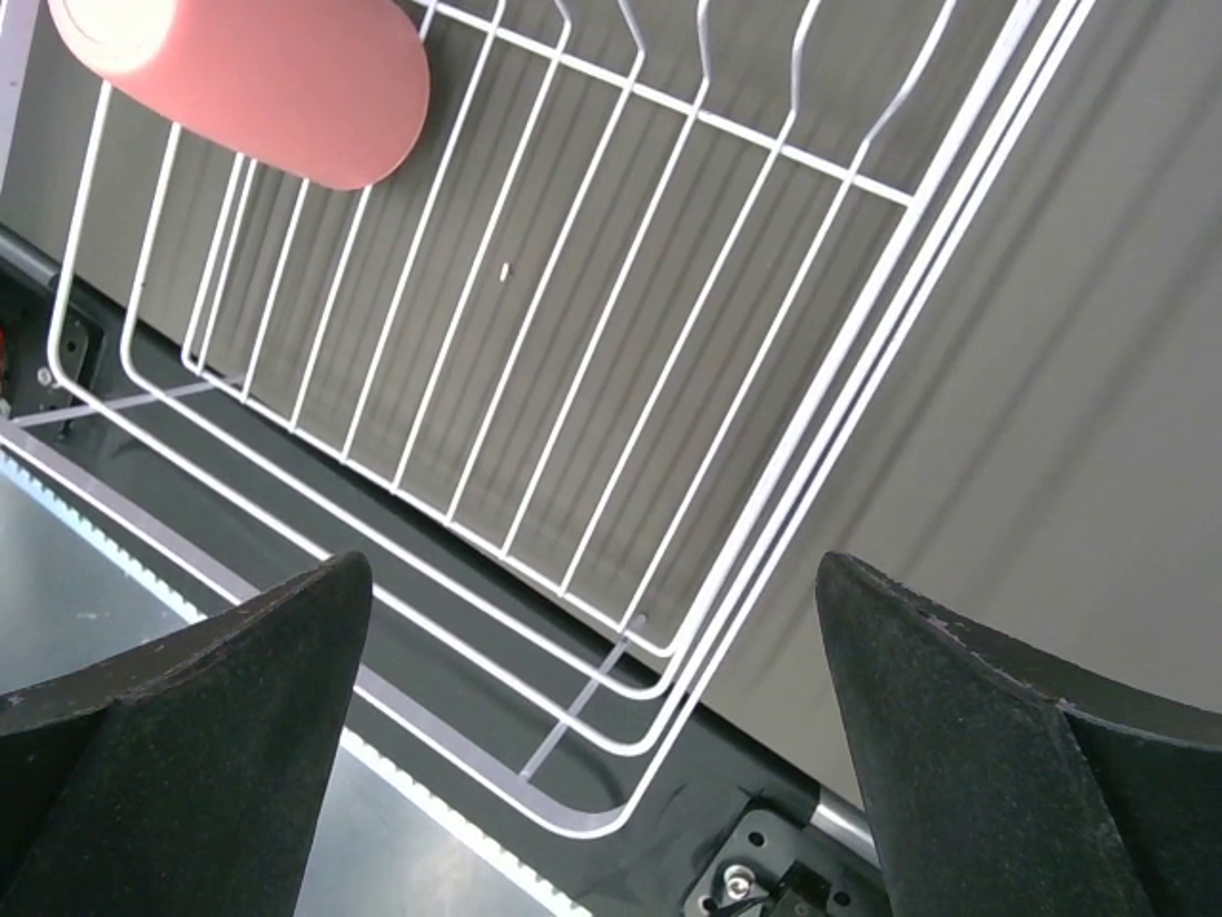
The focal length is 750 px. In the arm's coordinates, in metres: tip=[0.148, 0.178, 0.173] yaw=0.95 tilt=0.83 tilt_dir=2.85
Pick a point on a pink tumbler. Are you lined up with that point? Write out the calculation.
Pink tumbler: at (312, 86)
Where the gripper would land if lowered vertically: (730, 479)
Offset right in the image ≈ -0.129 m
Offset up in the image ≈ 0.136 m
Image right, in the arm's axes = (cos(yaw), sin(yaw)) = (cos(0.95), sin(0.95)) = (0.582, 0.813)
Image up, in the arm's axes = (-sin(yaw), cos(yaw)) = (-0.813, 0.582)
Move = offset right × image right + offset up × image up = -0.129 × (0.582, 0.813) + 0.136 × (-0.813, 0.582) = (-0.186, -0.026) m
Target = tip + move = (0.148, 0.178) + (-0.186, -0.026) = (-0.038, 0.152) m
Length of the move = √((-0.186)² + (-0.026)²) = 0.188 m
Lined up (within 0.02 m)? 0.188 ≥ 0.02, so no
